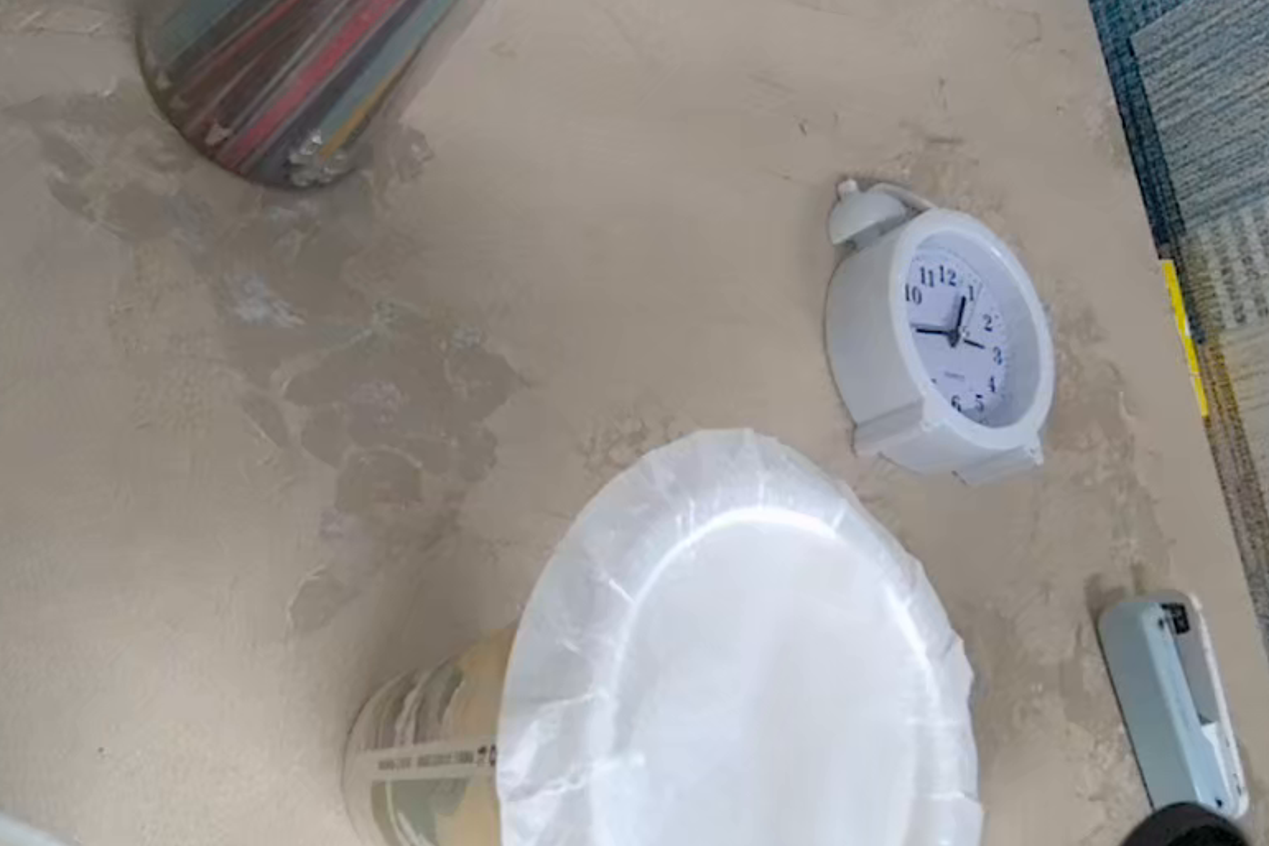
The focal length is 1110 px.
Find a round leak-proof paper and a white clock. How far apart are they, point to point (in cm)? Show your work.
Round leak-proof paper: pixel (743, 787), depth ≈ 20.1 cm
White clock: pixel (945, 339), depth ≈ 49.5 cm
Difference across the image ≈ 15.7 cm
Depth difference = 49.5 - 20.1 = 29.4 cm
Straight-line distance = √(difference across the image² + depth difference²) = √(15.7² + 29.4²) = 33.3 cm
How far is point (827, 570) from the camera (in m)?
0.221
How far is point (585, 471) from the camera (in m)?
0.402
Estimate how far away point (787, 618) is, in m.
0.214
